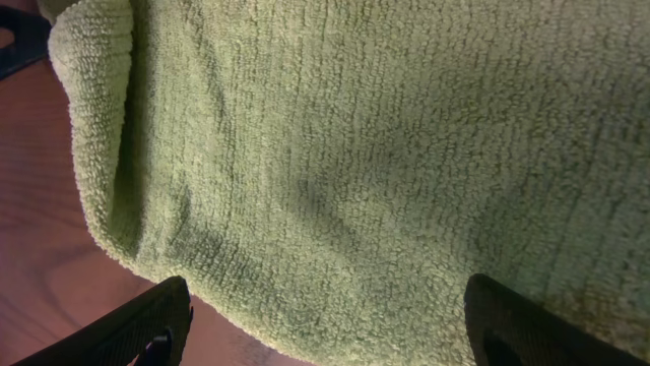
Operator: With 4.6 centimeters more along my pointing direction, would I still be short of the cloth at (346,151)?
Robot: no
